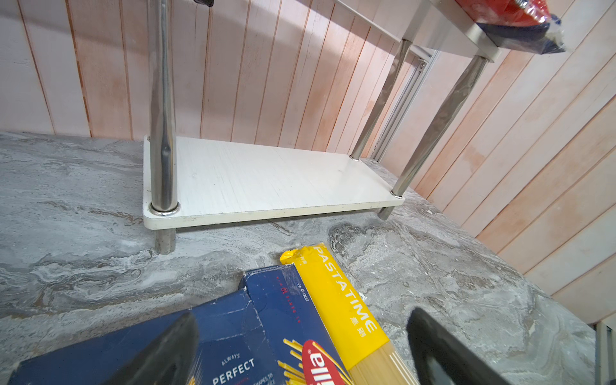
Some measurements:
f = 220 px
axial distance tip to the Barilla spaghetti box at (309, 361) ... 0.048 m.
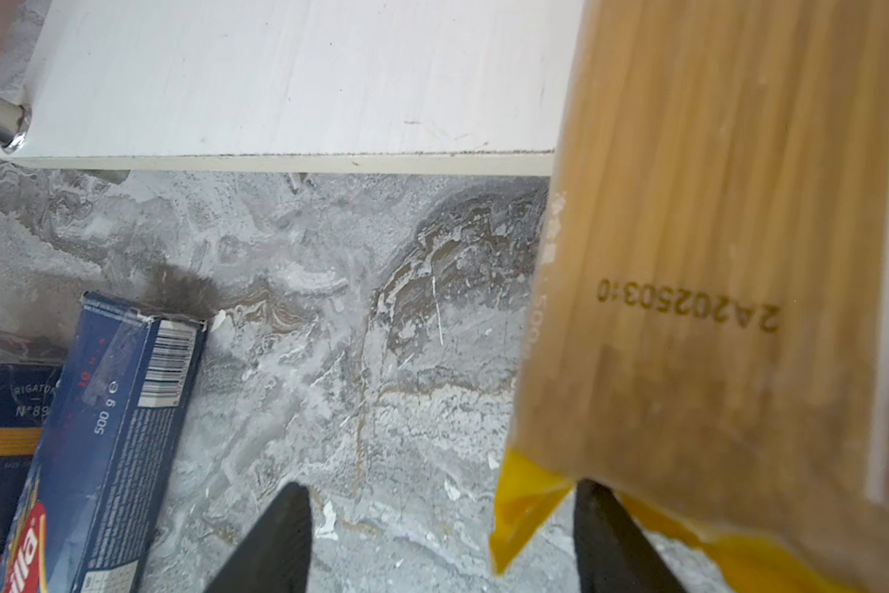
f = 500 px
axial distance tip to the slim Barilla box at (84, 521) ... 0.085 m.
